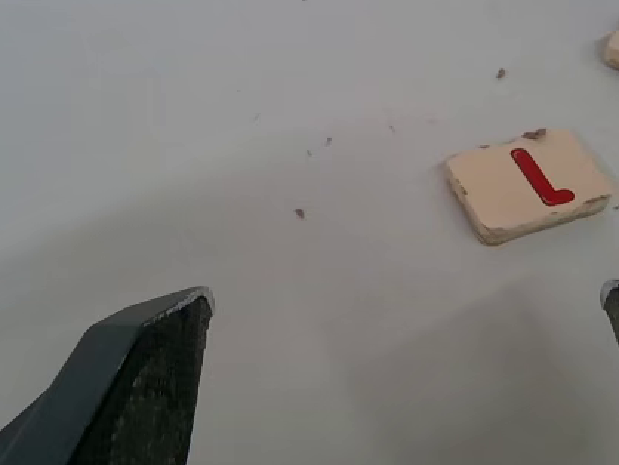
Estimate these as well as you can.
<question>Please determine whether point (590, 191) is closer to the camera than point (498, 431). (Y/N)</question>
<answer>N</answer>
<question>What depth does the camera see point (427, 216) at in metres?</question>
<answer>Point (427, 216) lies at roughly 0.141 m from the camera.</answer>
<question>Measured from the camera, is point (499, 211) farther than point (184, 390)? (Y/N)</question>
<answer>Y</answer>
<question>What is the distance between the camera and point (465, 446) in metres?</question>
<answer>Seen from the camera, point (465, 446) lies at a depth of 0.107 m.</answer>
